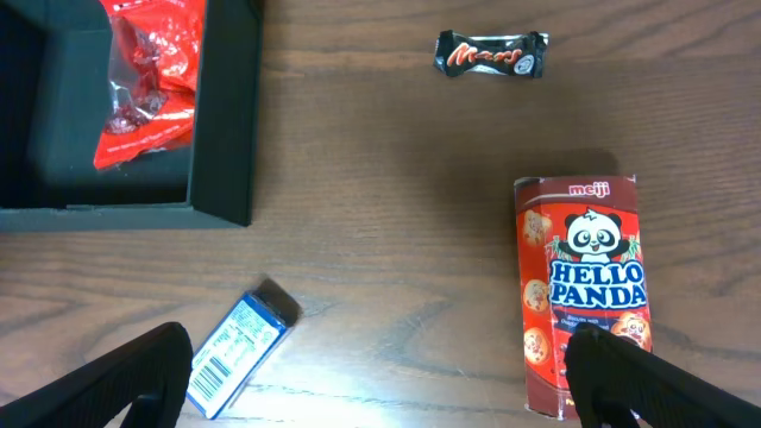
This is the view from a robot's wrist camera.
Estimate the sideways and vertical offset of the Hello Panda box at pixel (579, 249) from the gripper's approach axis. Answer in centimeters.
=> 12.0 cm to the right, 4.4 cm down.
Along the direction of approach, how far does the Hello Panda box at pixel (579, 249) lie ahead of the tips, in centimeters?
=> 12.9 cm.
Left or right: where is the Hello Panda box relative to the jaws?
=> Right.
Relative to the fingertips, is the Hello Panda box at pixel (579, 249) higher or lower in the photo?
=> Higher.
